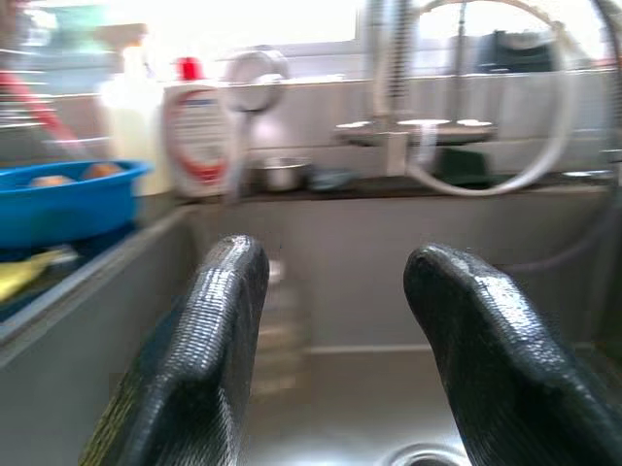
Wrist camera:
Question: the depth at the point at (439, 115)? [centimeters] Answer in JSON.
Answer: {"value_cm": 46.0}

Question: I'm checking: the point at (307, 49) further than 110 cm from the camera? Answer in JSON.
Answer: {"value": false}

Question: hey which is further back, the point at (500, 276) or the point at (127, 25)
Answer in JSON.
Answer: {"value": "point at (127, 25)"}

